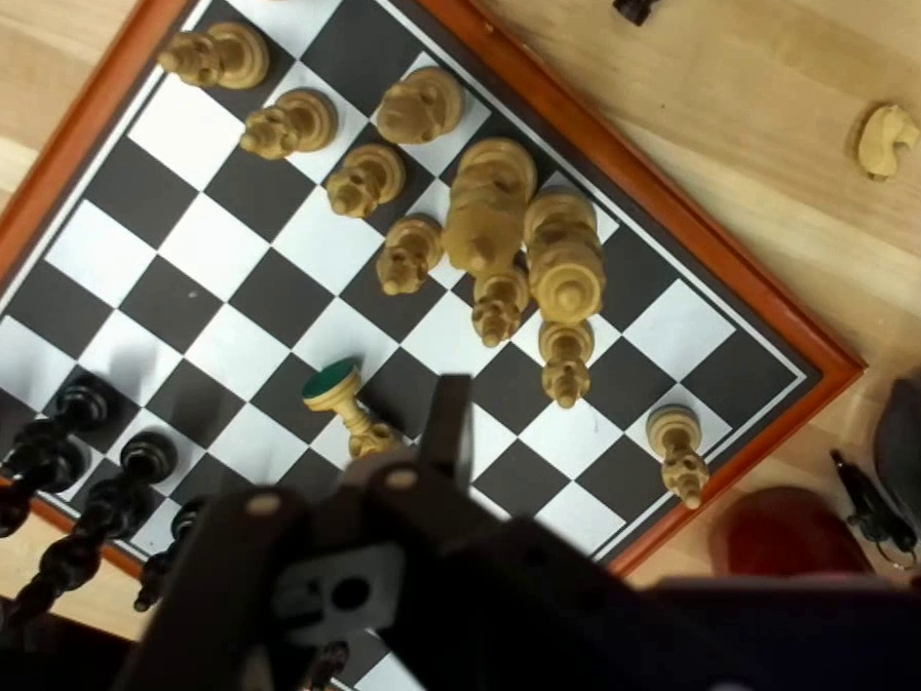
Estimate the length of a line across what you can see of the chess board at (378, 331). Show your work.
Real span ≈ 36.5 cm
Endpoints: (62, 126), (678, 525)
Span in pixels = √((678 - 62)² + (525 - 126)²) = 734 px
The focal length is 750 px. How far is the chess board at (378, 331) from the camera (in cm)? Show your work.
Distance from the camera = focal length × real span / span in pixels = 750 × 36.5 / 734 = 37.3 cm
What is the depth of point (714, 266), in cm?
36.3
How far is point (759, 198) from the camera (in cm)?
36.9
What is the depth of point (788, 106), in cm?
35.5
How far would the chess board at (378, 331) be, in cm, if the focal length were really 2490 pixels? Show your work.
Distance from the camera = focal length × real span / span in pixels = 2490 × 36.5 / 734 = 123.8 cm
